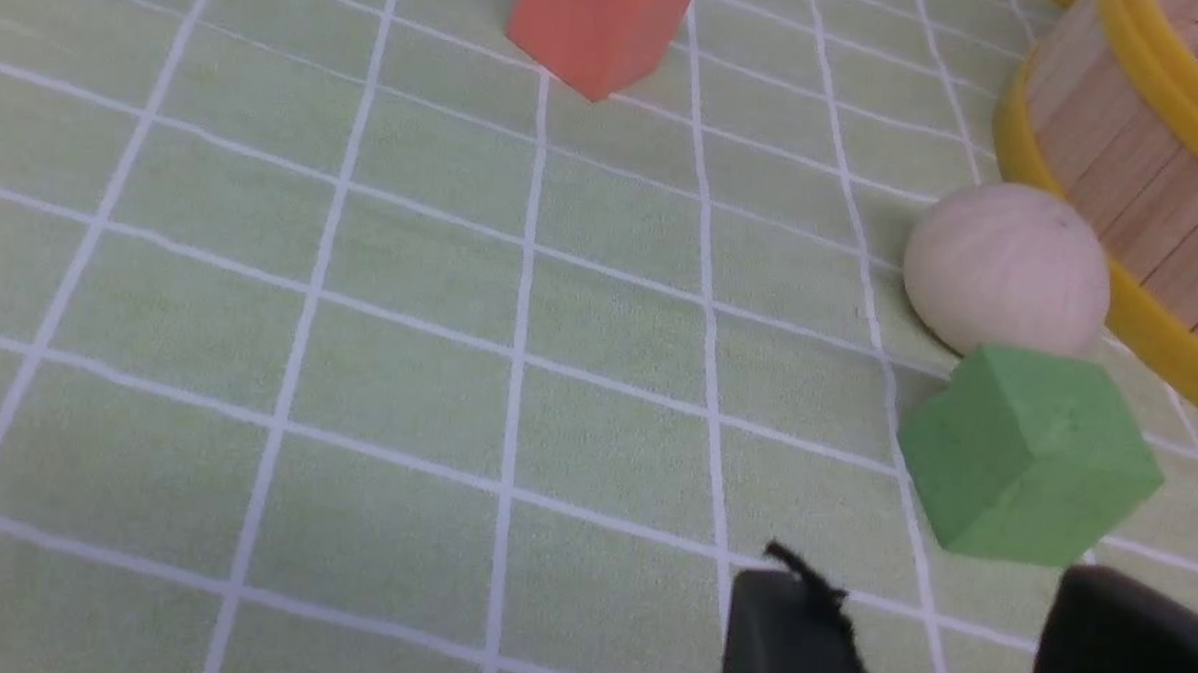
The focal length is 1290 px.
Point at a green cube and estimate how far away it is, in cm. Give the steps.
Pixel: (1025, 472)
Endpoints: (928, 520), (1121, 391)
Span in the image = √((1121 - 928)² + (520 - 391)²) = 232 px
Actual span ≈ 5.1 cm
Depth = focal length · actual span / span in the image = 1290 · 5.1 / 232 = 28.4 cm
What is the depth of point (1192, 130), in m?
0.347
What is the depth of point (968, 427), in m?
0.287
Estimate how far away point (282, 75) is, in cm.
32.9
